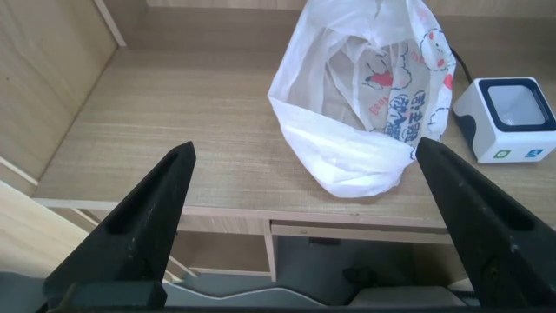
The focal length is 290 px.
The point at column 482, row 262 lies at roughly 3 in from the camera.
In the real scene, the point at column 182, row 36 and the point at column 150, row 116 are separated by 8 in, point to point.
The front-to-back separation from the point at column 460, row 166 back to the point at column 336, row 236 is 15 in.
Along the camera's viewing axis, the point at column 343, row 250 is 41 in out.
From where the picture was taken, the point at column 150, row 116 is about 18 in away.
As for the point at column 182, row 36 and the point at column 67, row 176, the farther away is the point at column 182, row 36.
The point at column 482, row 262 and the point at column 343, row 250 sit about 40 in from each other.
